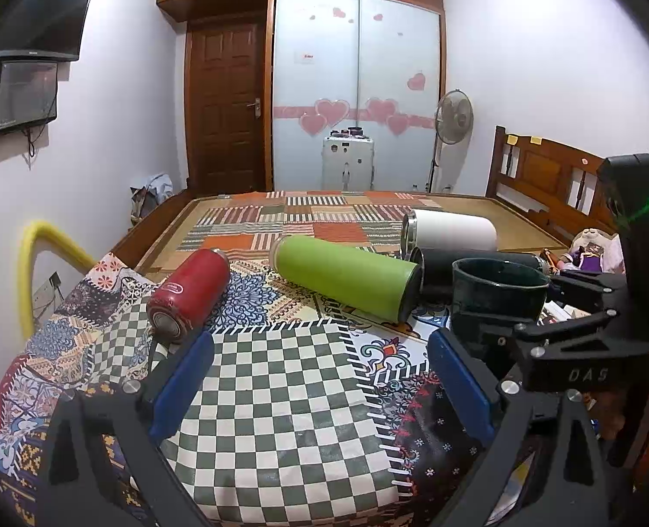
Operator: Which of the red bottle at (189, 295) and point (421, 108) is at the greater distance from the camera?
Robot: point (421, 108)
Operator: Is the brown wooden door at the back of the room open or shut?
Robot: The brown wooden door is shut.
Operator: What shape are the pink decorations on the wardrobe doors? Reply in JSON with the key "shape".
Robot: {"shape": "heart"}
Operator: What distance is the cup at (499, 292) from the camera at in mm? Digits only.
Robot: 133
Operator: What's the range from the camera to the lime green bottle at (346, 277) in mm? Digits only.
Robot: 269
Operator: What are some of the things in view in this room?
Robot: There are several cylindrical containers on a patterned cloth, along with a suitcase, a fan, a wardrobe, a wooden door and a wall-mounted screen.
